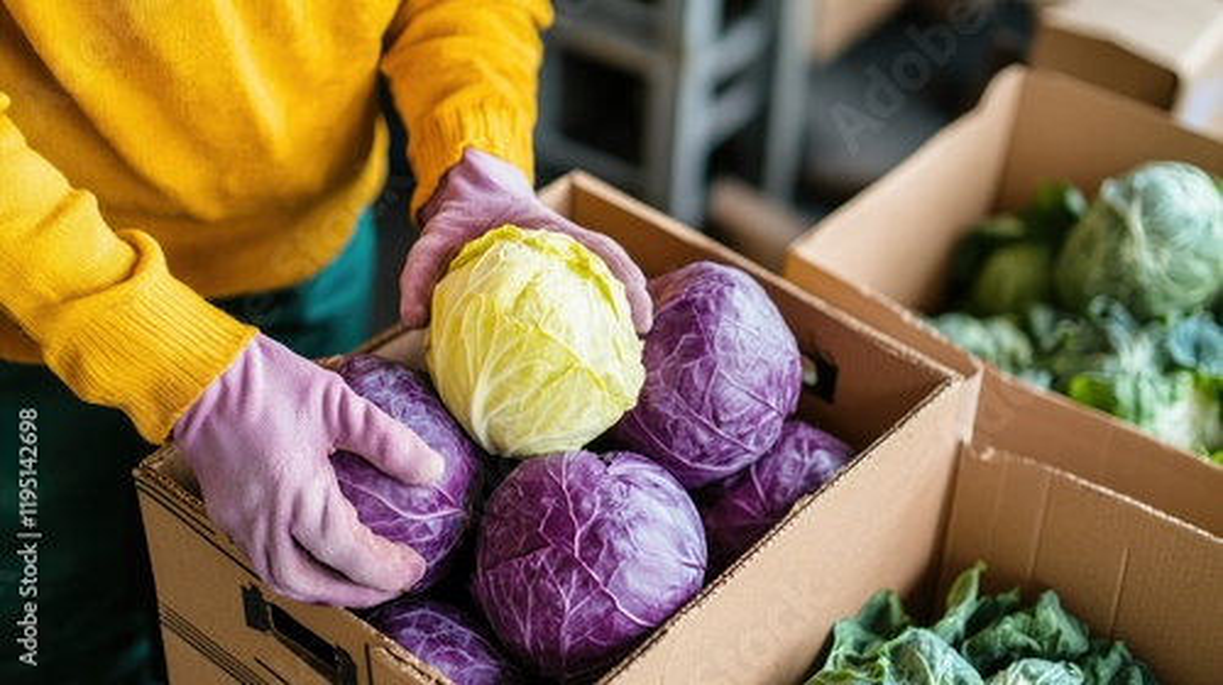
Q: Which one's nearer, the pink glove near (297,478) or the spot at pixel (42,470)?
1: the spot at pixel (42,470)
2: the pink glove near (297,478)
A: 2
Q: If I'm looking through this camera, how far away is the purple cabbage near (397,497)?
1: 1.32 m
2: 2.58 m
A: 1
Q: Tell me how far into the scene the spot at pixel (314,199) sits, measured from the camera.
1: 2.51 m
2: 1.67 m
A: 2
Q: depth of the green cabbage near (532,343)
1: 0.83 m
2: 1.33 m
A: 2
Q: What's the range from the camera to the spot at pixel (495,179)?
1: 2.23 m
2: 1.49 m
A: 2
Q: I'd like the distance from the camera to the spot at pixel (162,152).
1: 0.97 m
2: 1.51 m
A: 2
